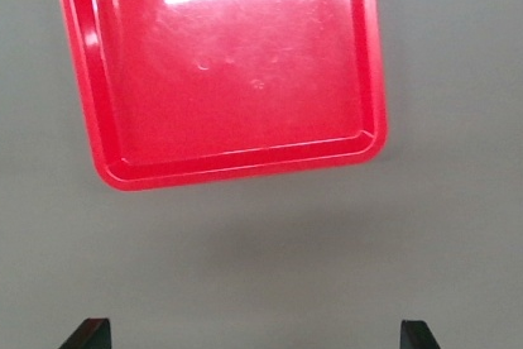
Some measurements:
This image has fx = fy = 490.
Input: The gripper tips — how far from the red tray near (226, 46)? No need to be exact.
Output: 43 centimeters
